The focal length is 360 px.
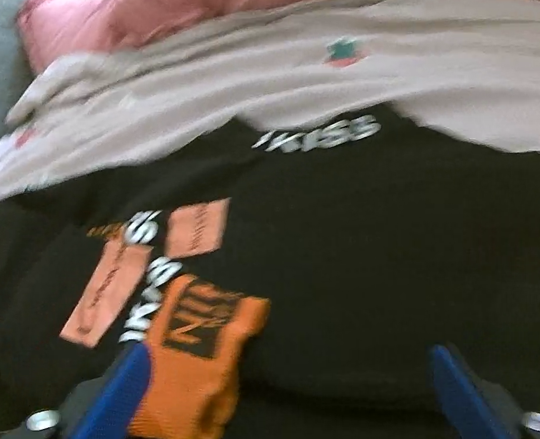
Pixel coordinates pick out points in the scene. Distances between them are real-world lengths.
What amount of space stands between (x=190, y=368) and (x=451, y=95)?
0.893 ft

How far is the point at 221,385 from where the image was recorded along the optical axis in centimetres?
14.8

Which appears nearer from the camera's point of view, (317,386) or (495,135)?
(317,386)

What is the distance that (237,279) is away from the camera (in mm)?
201

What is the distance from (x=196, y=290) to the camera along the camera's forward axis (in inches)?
7.27

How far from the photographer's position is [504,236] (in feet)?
0.55

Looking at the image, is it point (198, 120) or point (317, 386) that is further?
point (198, 120)

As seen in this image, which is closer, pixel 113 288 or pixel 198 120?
pixel 113 288

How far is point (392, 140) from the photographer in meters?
0.24

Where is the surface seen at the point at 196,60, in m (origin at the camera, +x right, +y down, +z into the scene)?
(-0.109, -0.233, 0.484)

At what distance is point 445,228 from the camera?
182 millimetres

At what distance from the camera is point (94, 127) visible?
1.462 feet

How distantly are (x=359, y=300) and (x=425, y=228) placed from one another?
58mm

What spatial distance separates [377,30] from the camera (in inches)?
14.65

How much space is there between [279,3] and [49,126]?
0.44 metres

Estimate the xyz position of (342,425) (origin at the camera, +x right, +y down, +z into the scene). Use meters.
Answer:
(0.030, 0.088, 0.134)

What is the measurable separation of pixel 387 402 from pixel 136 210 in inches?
8.94
